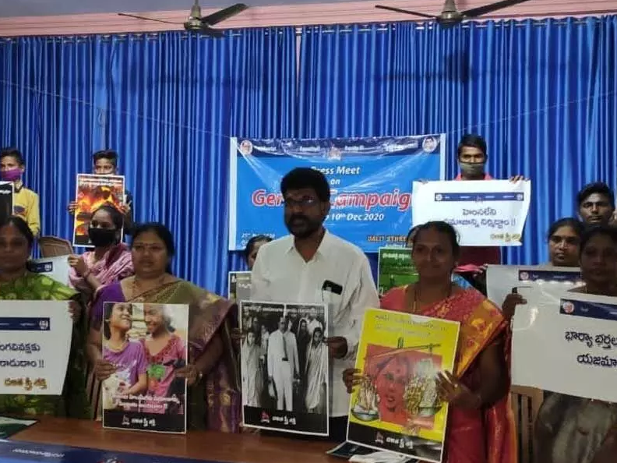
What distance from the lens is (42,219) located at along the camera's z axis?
696cm

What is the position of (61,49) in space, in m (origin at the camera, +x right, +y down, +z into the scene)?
(-2.50, -1.84, 7.04)

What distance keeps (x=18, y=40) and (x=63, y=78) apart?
65cm

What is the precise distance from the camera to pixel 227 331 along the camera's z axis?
2487 mm

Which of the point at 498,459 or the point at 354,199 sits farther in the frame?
the point at 354,199

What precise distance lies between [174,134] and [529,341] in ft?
17.3

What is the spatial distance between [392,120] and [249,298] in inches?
164

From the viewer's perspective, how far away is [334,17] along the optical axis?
257 inches

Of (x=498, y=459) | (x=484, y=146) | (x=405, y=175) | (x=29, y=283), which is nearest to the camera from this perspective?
(x=498, y=459)

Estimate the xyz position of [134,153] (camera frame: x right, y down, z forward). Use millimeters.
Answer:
(-1710, -761, 6851)

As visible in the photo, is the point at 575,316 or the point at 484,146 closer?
the point at 575,316

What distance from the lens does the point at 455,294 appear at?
217cm

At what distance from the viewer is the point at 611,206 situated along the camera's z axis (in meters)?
3.89

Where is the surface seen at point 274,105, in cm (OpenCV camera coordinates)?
(-32, -118, 655)

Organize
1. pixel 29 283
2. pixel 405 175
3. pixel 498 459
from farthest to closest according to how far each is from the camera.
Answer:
pixel 405 175, pixel 29 283, pixel 498 459

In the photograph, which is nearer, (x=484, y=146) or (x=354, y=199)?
(x=484, y=146)

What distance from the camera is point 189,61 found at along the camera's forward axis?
6.74 meters

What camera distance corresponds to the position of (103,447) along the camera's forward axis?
2176 millimetres

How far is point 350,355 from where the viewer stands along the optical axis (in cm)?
229

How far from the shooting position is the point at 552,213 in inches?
235

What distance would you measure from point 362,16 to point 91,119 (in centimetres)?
285

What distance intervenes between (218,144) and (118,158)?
104cm

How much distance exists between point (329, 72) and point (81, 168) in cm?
266
